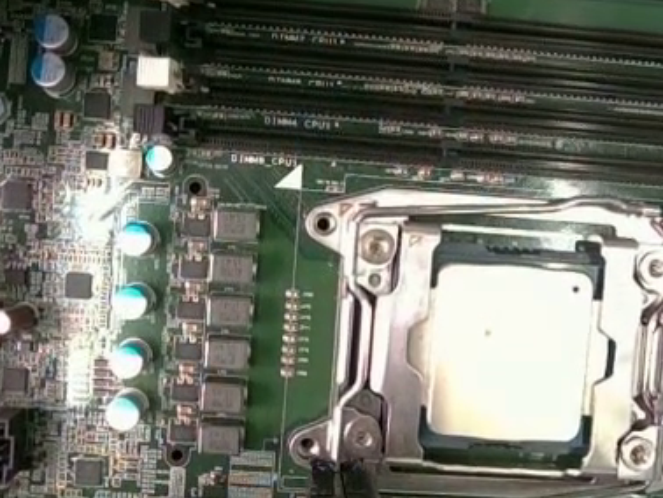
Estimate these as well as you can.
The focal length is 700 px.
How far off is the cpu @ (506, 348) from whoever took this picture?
6.7 inches.

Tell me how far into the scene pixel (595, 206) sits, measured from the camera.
7.0 inches.

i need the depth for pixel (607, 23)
7.0 inches.

